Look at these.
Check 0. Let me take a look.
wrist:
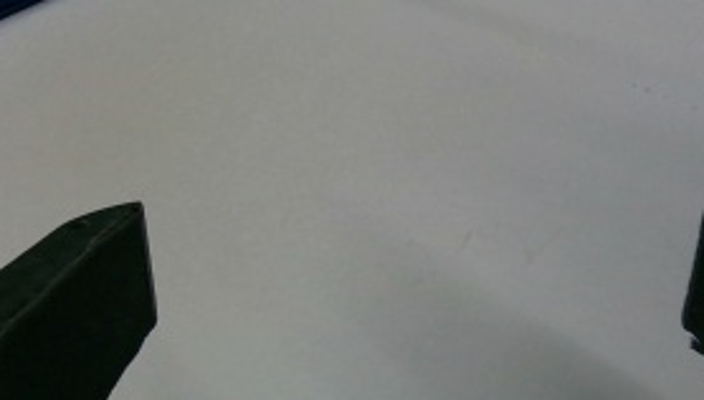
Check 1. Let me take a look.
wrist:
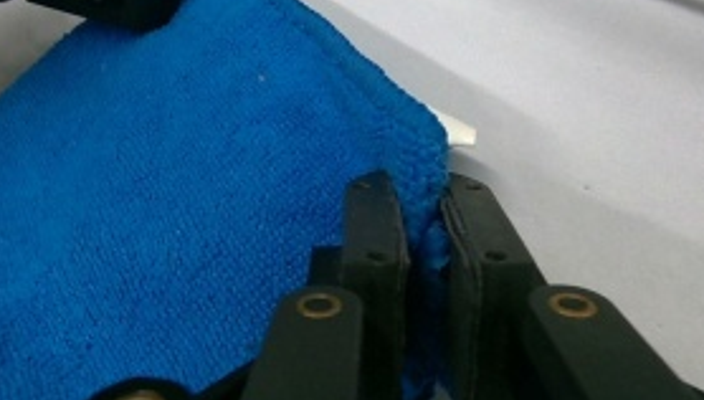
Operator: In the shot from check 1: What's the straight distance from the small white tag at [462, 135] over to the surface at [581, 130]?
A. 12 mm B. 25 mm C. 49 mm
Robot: B
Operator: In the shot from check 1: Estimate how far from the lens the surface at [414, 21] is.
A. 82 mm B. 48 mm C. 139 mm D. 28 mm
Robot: C
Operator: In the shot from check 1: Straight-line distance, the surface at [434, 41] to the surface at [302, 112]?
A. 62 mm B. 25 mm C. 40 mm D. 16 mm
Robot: C
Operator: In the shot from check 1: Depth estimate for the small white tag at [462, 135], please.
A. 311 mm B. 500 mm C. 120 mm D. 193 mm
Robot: C
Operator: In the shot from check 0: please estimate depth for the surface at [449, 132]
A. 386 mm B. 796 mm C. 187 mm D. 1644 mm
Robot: C
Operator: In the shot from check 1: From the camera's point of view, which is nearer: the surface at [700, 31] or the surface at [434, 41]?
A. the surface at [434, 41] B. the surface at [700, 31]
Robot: B
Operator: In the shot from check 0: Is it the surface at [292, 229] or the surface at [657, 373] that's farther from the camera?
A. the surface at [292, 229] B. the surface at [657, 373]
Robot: A
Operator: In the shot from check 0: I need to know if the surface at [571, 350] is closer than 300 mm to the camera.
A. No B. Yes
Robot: B
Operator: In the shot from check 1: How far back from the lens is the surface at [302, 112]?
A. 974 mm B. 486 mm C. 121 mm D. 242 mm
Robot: C
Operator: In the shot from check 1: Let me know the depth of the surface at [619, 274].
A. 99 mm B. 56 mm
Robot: A
